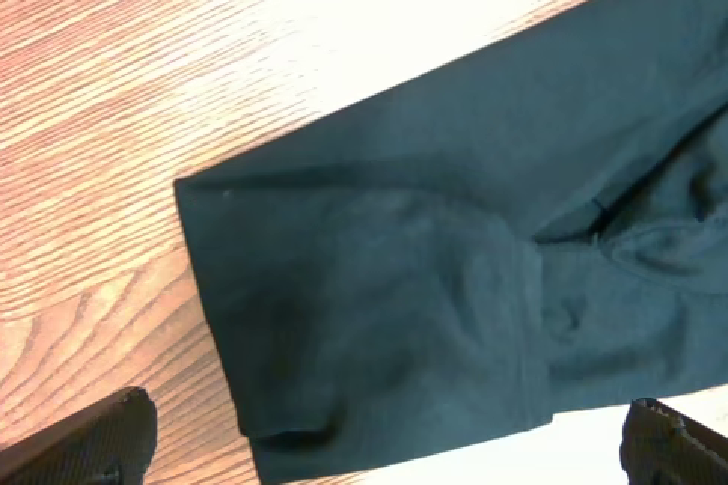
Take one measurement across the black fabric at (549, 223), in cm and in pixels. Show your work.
True size ≈ 23.3 cm
Endpoints: (515, 36), (584, 407)
Size in the image = √((584 - 515)² + (407 - 36)²) = 377 px
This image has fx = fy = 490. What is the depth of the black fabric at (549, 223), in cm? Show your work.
Depth = focal length · true size / size in the image = 490 · 23.3 / 377 = 30.3 cm
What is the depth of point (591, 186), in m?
0.293
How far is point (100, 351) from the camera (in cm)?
28.5
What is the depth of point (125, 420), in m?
0.085
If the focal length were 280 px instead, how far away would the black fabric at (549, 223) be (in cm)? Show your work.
Depth = focal length · true size / size in the image = 280 · 23.3 / 377 = 17.3 cm
